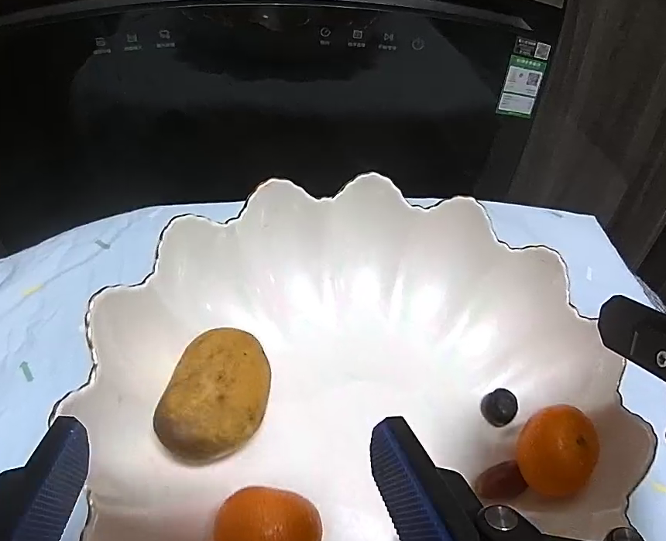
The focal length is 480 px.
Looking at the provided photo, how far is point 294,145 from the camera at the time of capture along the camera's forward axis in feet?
1.474

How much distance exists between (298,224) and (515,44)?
295mm

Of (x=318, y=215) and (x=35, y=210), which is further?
(x=35, y=210)

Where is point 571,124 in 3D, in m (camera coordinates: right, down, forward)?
(0.273, -0.161, 0.469)

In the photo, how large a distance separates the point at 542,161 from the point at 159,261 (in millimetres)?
446

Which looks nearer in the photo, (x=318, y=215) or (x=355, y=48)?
(x=318, y=215)

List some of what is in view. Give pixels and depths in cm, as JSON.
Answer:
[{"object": "white scalloped bowl", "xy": [359, 269], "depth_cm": 29.1}, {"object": "red date", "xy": [500, 478], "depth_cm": 22.0}, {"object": "dark blueberry", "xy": [500, 406], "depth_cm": 25.5}, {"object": "yellow mango", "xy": [214, 393], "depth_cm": 20.6}, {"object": "black built-in appliance", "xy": [235, 99], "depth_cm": 40.2}]

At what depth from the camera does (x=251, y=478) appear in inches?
8.53

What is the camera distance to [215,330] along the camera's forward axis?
0.235 metres

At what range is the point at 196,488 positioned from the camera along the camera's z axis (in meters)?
0.204

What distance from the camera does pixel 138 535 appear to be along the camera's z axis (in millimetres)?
160

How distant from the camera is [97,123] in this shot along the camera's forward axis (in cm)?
38.8

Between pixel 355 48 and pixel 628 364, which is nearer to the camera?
pixel 628 364

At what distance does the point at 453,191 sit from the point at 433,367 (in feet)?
0.950

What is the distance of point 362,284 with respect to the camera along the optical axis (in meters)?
0.291

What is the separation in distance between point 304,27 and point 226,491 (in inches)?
13.60

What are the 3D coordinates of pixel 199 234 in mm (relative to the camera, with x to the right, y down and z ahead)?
(-70, -20, 247)

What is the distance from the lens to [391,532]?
208mm
